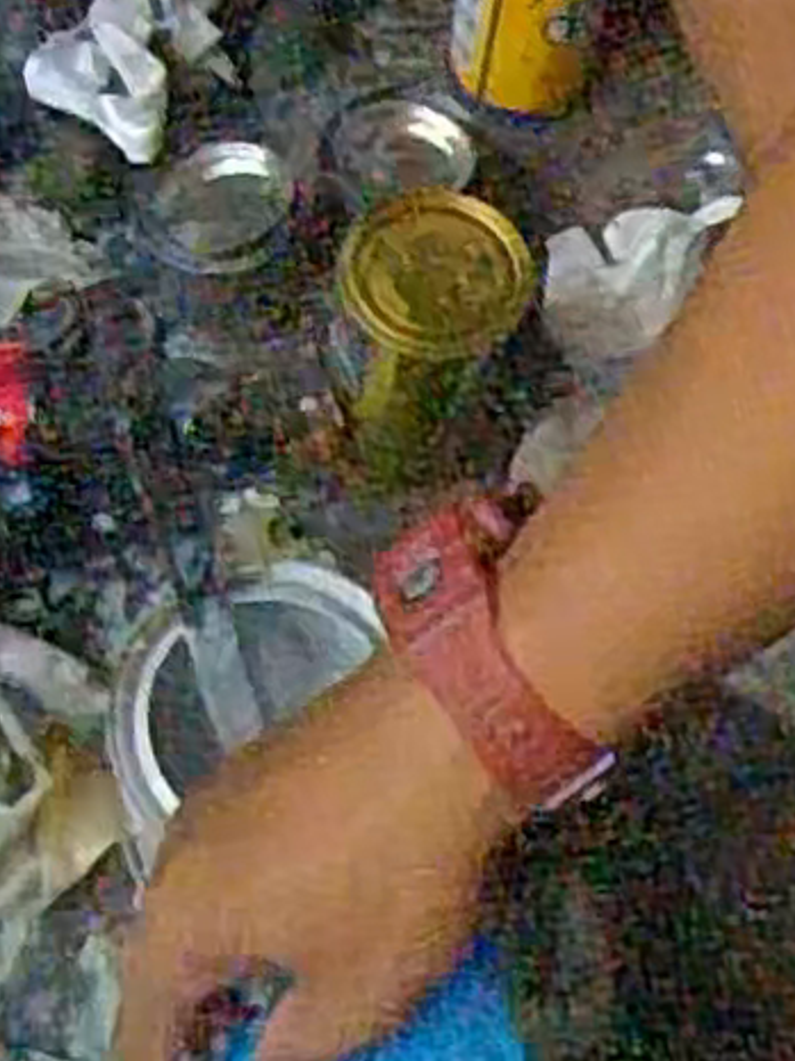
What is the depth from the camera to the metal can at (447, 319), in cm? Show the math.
Edge pixels: (407, 193), (407, 447)
Actual size across the view: about 10.6 cm
Size in pixels = 447 - 193 = 254 px
Focal length: about 1620 px
Distance from the camera = focal length * actual size / size in pixels = 1620 * 10.6 / 254 = 67.6 cm
